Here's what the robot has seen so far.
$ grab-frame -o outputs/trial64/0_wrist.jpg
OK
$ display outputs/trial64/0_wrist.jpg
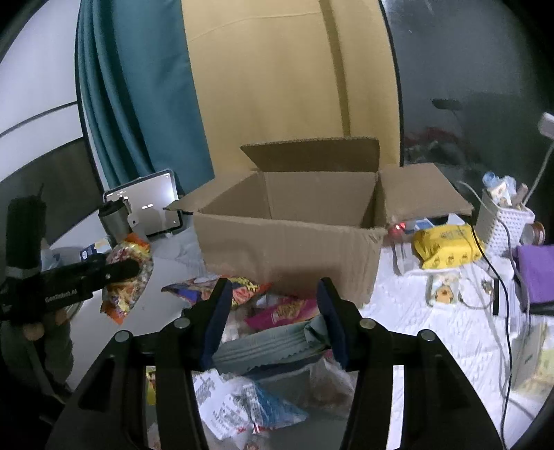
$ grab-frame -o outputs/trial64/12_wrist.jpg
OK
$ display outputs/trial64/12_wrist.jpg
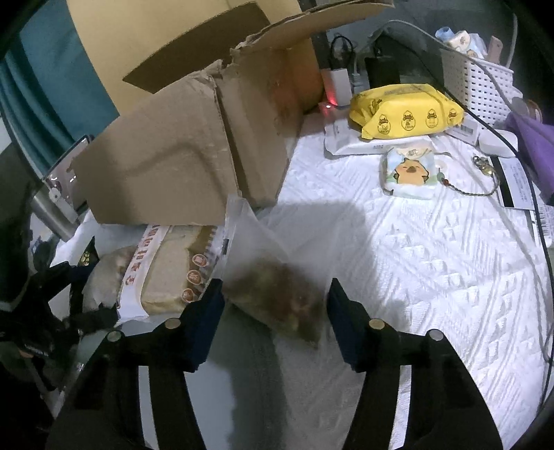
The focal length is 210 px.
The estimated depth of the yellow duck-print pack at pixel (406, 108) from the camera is 15.4 centimetres.
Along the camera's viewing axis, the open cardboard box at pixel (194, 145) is 13.1 centimetres out.
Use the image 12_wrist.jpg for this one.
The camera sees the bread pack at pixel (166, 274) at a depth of 13.9 centimetres.
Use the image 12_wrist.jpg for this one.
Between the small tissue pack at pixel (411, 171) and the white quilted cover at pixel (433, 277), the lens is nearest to the white quilted cover.
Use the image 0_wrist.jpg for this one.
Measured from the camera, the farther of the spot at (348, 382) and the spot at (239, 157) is the spot at (239, 157).
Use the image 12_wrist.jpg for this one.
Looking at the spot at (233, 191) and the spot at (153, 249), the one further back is the spot at (153, 249).
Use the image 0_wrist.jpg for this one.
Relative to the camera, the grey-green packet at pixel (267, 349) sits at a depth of 9.2 centimetres.
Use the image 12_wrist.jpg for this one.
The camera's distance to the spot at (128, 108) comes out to 34.3 centimetres.
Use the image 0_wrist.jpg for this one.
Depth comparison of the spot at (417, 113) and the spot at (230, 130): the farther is the spot at (417, 113).
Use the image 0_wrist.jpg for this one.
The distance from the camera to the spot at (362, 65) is 25.8 centimetres.
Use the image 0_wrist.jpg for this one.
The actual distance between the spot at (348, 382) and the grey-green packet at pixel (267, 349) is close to 17.1 centimetres.
